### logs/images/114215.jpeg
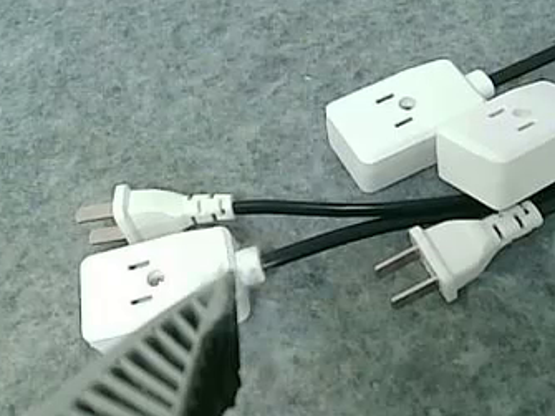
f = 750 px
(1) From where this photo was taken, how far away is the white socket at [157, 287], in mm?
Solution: The camera is 227 millimetres from the white socket at [157, 287].
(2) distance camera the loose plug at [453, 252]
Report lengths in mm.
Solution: Maybe 220 millimetres.
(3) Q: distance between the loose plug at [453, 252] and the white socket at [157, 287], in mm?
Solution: Roughly 88 millimetres.
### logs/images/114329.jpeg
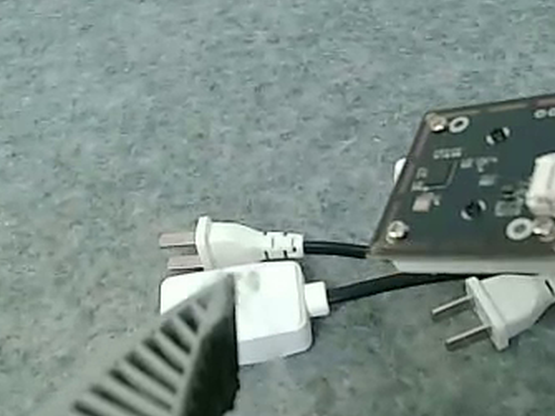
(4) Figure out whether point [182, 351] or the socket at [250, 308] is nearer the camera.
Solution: Point [182, 351] sits closer.
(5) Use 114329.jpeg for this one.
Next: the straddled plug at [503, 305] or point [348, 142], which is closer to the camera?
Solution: The straddled plug at [503, 305], I think.
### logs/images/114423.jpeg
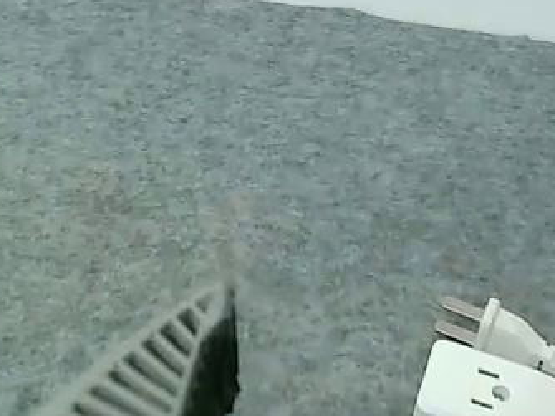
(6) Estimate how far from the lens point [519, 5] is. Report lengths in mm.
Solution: About 428 millimetres.
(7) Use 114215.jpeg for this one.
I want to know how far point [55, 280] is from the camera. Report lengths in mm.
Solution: The depth is 260 millimetres.
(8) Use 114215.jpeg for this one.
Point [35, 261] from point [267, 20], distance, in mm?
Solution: About 128 millimetres apart.
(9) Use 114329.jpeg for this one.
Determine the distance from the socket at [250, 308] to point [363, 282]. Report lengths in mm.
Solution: Around 40 millimetres.
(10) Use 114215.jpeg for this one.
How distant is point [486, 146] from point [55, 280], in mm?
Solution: Close to 149 millimetres.
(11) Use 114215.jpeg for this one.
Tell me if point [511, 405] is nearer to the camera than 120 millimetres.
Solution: no
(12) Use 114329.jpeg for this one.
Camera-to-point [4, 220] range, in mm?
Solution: Point [4, 220] sits about 313 millimetres away.
